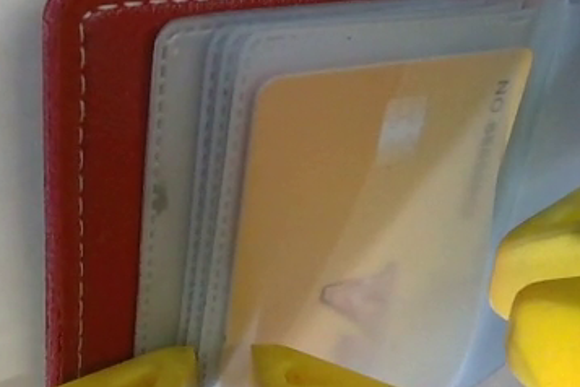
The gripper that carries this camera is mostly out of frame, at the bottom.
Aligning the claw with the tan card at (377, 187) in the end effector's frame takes 2 cm to the right and 2 cm up.
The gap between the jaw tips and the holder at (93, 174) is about 4 cm.
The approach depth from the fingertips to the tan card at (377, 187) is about 2 cm.
